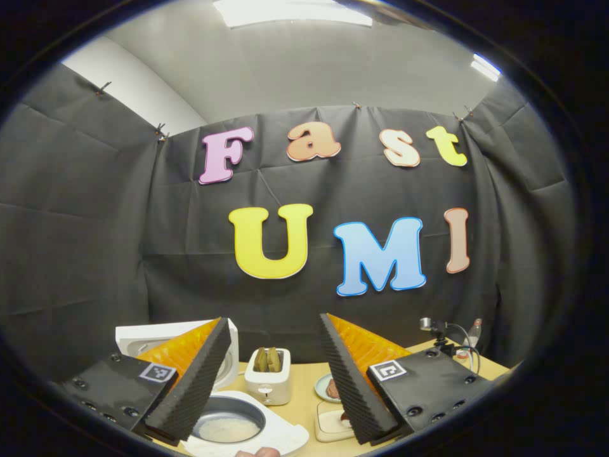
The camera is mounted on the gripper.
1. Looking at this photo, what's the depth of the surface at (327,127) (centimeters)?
Approx. 81.6 centimetres
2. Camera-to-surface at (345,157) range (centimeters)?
Approx. 79.0 centimetres
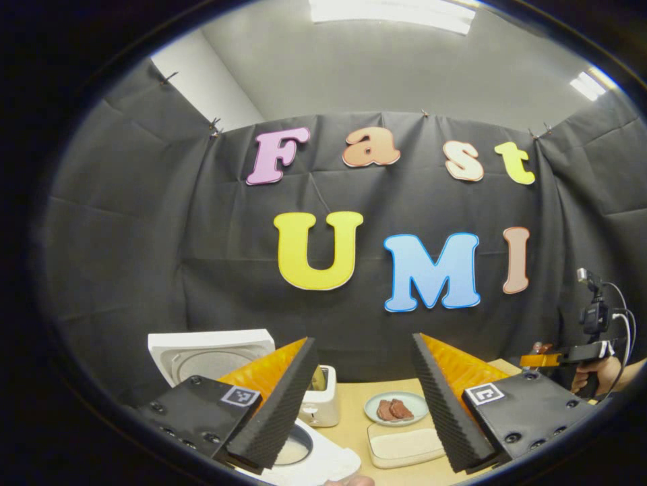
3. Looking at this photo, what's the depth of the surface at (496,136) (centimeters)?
Approx. 53.6 centimetres
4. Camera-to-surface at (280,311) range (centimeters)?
Approx. 60.1 centimetres
